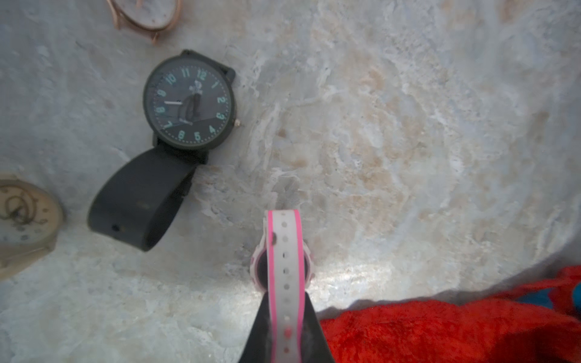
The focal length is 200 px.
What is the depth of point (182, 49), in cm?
10.0
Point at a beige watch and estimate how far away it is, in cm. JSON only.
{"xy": [150, 17], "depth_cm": 8.8}
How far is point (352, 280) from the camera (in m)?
0.119
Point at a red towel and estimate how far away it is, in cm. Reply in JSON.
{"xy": [497, 329], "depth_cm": 11.9}
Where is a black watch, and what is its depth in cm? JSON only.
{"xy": [188, 95], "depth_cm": 9.3}
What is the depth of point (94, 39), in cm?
9.7
